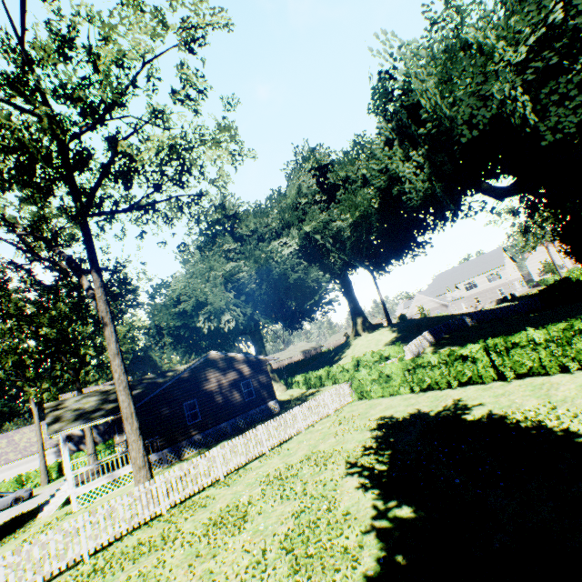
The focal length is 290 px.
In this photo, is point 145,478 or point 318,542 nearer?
point 318,542

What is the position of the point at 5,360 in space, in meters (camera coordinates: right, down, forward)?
(-32.03, 7.79, 32.59)

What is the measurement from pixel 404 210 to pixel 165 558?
33.1 metres

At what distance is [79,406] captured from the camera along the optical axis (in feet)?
65.9

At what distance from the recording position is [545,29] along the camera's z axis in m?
12.9

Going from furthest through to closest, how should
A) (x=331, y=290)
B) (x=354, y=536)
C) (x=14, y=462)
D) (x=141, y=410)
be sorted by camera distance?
(x=14, y=462), (x=331, y=290), (x=141, y=410), (x=354, y=536)

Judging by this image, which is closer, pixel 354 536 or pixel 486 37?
pixel 354 536

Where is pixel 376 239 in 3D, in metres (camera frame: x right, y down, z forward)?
(13.05, -7.80, 44.19)

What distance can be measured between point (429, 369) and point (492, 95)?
1527 centimetres

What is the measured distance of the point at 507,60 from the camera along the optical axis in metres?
13.6

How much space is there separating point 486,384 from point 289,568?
11.8 meters

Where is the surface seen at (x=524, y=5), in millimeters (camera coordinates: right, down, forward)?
(11980, -14688, 14945)

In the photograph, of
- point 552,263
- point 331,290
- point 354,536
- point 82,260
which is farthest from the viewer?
point 552,263

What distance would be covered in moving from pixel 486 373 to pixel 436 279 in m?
70.7

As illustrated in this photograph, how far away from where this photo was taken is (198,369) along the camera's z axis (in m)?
23.4

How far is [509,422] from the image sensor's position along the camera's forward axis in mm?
8906

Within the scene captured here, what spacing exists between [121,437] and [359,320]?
3408 centimetres

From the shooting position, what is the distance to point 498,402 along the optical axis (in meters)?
10.8

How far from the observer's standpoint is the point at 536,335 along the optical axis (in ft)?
38.5

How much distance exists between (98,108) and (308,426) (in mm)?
17727

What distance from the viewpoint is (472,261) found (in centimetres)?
7094

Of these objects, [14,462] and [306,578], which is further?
[14,462]

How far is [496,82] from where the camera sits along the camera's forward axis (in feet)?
39.8
